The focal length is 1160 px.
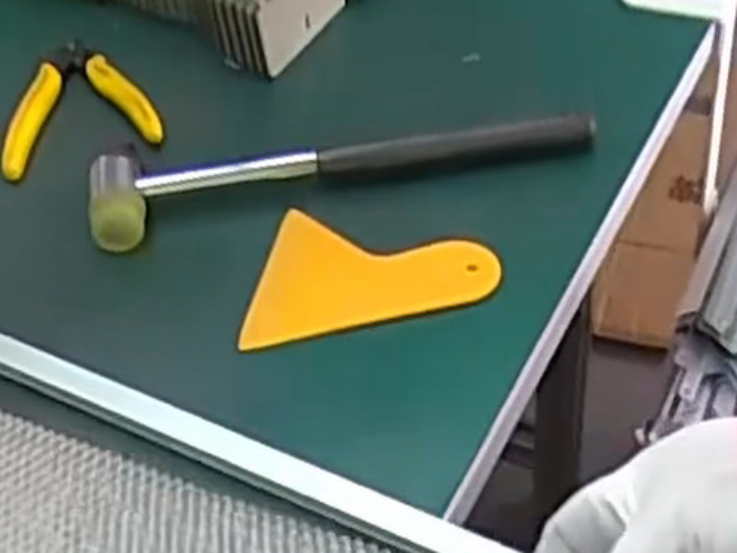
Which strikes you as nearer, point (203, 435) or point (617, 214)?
point (203, 435)

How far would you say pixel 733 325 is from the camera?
64.5cm

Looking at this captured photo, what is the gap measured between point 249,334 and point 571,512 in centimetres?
14.9

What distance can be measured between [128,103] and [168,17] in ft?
0.330

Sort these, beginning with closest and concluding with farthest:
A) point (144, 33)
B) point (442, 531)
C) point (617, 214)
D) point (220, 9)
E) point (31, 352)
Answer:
point (442, 531) < point (31, 352) < point (617, 214) < point (220, 9) < point (144, 33)

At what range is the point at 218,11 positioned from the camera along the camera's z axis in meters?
0.605

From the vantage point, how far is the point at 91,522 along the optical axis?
0.416 meters

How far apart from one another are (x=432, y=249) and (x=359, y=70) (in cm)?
24.2

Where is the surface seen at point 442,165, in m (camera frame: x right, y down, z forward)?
(0.035, -0.052, 0.543)

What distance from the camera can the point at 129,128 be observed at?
0.576 metres

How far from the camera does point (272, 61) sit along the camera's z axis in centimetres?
61.4

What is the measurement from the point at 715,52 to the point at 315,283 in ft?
0.949

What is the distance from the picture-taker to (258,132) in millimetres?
737

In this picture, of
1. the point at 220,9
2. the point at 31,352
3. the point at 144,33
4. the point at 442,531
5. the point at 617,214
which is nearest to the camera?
the point at 442,531

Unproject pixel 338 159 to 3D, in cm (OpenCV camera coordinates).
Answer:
(-1.4, -5.4, 53.7)

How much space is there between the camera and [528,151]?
0.544 metres

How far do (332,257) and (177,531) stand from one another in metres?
0.142

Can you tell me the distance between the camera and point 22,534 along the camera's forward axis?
0.414 meters

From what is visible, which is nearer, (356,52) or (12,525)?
(12,525)

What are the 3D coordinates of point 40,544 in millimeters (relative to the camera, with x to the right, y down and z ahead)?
(-113, 92, 410)

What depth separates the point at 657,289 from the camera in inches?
52.25

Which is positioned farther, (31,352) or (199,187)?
(199,187)

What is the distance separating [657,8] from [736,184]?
0.496 ft
